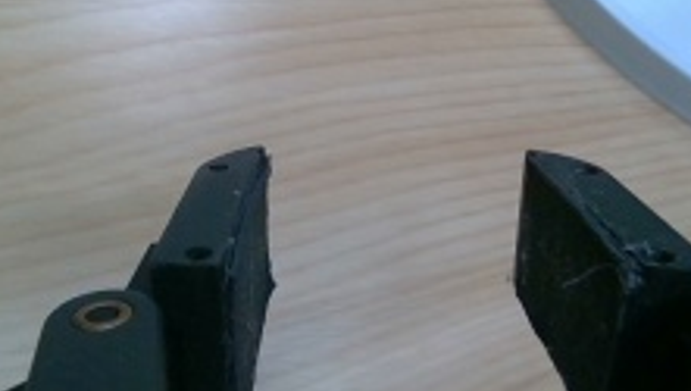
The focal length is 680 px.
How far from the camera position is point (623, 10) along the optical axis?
0.213m

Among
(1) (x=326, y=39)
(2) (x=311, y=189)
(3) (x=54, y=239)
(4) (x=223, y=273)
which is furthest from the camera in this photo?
(1) (x=326, y=39)

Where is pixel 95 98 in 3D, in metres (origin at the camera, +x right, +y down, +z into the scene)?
(-0.054, -0.021, 0.144)

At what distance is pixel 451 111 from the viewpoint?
177 millimetres

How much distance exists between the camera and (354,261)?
140 mm

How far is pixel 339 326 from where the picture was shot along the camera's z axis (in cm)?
13.0

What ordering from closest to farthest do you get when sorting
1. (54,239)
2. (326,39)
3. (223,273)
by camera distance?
(223,273)
(54,239)
(326,39)

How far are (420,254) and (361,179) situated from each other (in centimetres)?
2.2

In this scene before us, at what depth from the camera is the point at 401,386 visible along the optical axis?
127 mm

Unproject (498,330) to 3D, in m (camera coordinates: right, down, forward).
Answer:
(0.032, 0.028, 0.141)

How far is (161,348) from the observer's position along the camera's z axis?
6.4 centimetres

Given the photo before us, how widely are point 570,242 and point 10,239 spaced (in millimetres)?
95

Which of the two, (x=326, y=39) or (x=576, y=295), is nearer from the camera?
(x=576, y=295)

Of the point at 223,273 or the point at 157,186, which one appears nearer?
the point at 223,273

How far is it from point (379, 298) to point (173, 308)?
0.069m

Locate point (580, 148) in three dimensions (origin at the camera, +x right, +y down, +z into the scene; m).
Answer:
(0.063, -0.013, 0.185)

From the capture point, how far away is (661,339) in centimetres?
7.4

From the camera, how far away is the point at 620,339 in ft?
0.243

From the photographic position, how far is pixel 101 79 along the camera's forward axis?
0.148 meters

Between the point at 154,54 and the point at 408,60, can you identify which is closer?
the point at 154,54

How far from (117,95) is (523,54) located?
0.118 metres

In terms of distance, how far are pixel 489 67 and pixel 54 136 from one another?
0.118 meters
